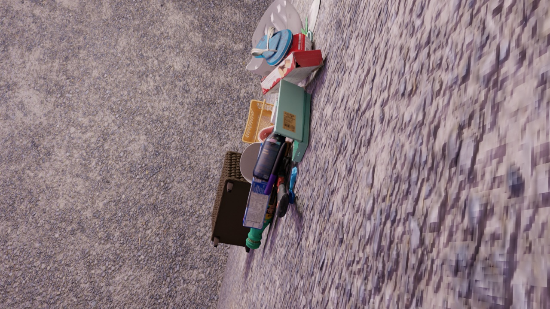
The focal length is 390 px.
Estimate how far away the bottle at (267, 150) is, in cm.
97.2
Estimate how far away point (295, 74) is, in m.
0.99
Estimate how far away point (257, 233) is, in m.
1.11
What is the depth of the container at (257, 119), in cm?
164.0
